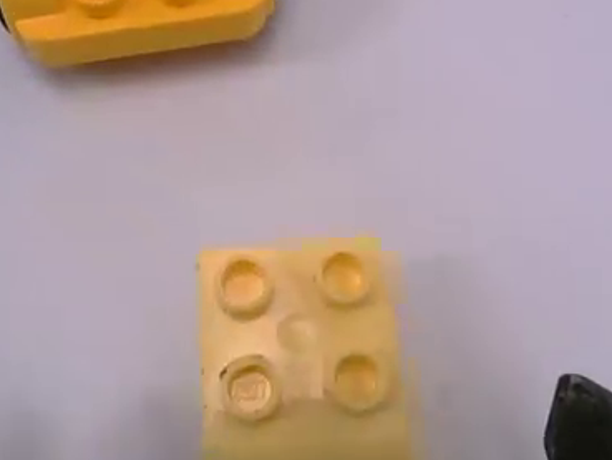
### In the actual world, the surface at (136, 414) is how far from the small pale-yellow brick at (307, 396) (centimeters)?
3.9

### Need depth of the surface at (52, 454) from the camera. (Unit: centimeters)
11.5

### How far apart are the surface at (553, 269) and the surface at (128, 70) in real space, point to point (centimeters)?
10.0

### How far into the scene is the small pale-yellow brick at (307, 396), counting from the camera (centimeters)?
9.8

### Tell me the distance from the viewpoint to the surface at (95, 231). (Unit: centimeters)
13.0

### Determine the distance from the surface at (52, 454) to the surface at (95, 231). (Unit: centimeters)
4.2

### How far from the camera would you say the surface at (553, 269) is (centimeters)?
13.5

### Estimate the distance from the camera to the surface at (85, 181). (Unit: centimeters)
13.3

